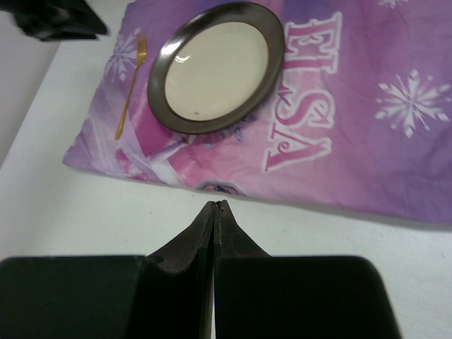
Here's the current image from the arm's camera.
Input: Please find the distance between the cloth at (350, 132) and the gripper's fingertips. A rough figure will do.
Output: 23 cm
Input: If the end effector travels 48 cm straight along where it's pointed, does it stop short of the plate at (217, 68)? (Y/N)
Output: N
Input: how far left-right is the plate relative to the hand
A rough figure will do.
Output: 1 cm to the left
